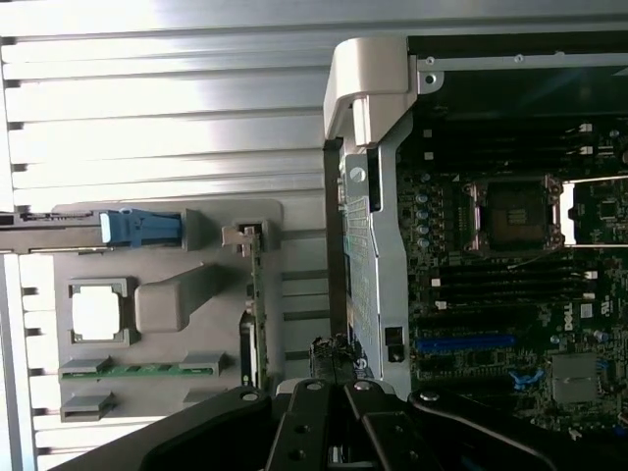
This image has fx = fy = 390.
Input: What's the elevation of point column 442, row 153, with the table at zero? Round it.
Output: 2 centimetres
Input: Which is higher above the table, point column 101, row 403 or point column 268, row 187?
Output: point column 101, row 403
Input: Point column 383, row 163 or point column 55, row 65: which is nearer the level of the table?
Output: point column 55, row 65
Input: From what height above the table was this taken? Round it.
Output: 37 centimetres
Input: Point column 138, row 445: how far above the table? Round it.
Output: 30 centimetres
